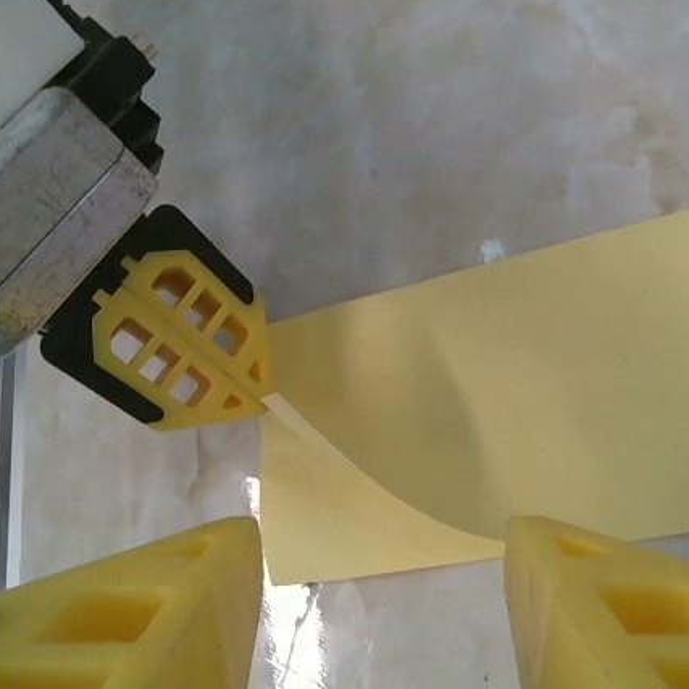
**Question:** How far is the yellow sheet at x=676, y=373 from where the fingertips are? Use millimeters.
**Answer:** 133 millimeters

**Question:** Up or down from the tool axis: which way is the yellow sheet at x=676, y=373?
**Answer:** down

